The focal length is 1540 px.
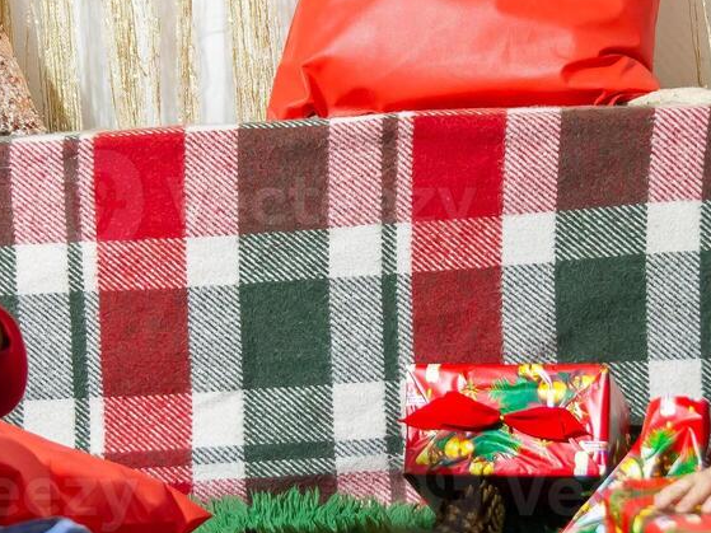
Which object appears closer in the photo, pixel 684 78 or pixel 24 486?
pixel 24 486

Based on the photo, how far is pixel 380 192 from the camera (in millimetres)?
1810

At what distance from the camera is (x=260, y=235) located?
1.83m

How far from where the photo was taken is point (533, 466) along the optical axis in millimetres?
1563

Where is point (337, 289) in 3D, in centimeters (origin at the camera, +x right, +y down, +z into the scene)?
(-2, 3, 182)

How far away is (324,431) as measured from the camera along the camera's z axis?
71.8 inches

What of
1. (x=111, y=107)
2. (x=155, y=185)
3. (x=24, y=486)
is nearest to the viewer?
(x=24, y=486)

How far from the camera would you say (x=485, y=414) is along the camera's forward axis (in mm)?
1596

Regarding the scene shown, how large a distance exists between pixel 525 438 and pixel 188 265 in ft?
1.61

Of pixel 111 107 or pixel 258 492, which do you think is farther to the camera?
pixel 111 107

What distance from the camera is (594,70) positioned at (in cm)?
189

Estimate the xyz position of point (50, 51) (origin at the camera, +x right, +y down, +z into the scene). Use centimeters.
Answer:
(-43, -31, 224)

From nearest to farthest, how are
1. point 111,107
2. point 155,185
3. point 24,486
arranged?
point 24,486
point 155,185
point 111,107

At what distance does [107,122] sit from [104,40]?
0.39ft

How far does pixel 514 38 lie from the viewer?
1.91 m

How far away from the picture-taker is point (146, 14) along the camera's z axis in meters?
2.21

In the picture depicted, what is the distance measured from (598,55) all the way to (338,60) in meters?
0.33

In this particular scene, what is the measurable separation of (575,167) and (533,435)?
356 millimetres

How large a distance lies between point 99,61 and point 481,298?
2.51ft

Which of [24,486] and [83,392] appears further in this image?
[83,392]

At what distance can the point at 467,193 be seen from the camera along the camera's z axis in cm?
180

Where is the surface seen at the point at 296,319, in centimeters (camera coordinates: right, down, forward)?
(-7, 6, 183)

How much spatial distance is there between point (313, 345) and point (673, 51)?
0.73m
